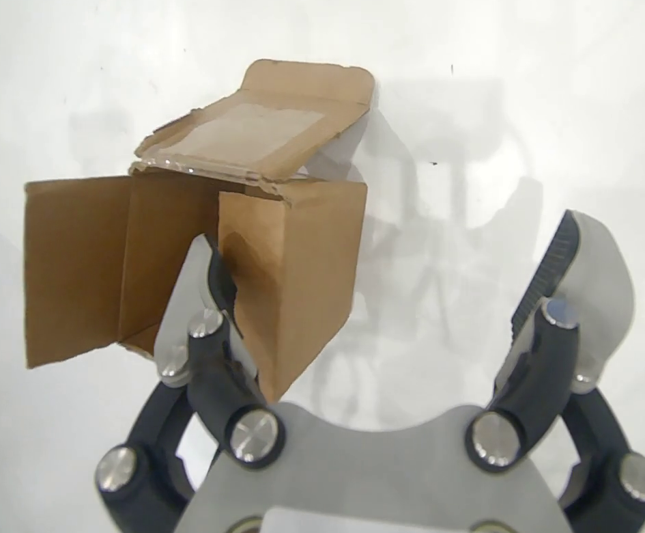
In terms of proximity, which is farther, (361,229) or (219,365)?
(361,229)

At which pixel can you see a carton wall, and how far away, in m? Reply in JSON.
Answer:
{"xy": [306, 253], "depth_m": 0.129}

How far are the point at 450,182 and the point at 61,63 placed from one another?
12.01 inches

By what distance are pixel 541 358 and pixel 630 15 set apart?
155 millimetres

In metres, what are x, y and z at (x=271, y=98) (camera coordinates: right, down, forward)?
(-0.025, -0.086, 0.165)

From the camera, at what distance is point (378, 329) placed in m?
0.19

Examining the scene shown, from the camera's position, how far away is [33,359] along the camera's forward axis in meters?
0.13

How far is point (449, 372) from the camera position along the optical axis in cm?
18.2

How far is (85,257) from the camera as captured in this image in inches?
5.23

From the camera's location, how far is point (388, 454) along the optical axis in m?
0.06

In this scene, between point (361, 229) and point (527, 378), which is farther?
point (361, 229)

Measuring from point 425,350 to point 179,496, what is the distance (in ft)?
0.46

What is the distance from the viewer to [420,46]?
0.466ft

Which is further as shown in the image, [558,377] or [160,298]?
[160,298]

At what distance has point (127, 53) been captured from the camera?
0.716ft

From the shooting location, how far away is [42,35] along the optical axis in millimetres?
251

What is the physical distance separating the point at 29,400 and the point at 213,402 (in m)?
0.45

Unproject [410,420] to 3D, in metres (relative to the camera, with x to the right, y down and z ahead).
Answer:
(0.054, 0.091, 0.201)
